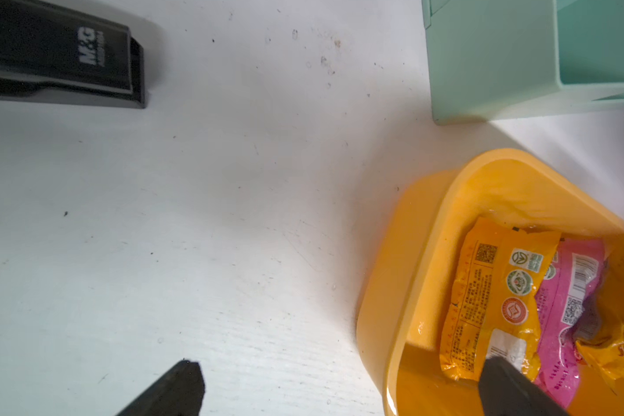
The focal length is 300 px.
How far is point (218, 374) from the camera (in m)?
0.17
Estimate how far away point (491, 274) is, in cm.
19.7
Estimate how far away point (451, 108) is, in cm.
19.8
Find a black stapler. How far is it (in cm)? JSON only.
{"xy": [31, 49], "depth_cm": 10.8}
